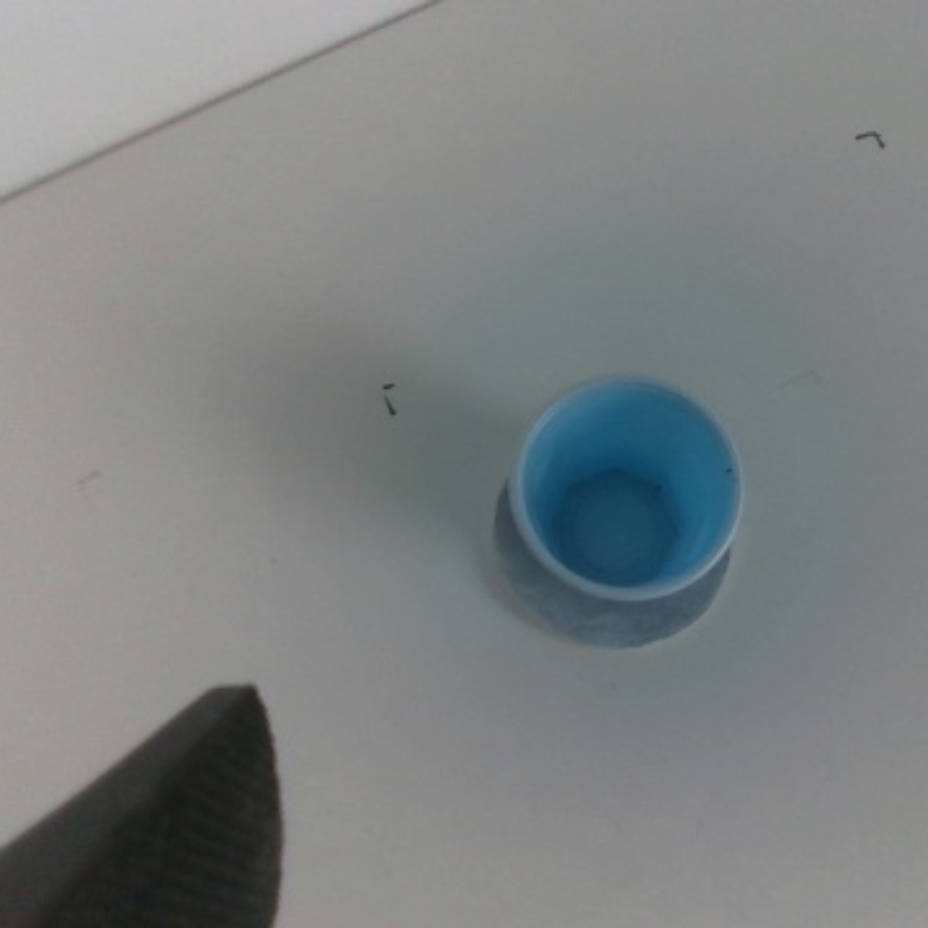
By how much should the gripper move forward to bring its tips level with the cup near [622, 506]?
Along the gripper's pointing direction, the cup near [622, 506] lies ahead of the fingertips by 30.3 centimeters.
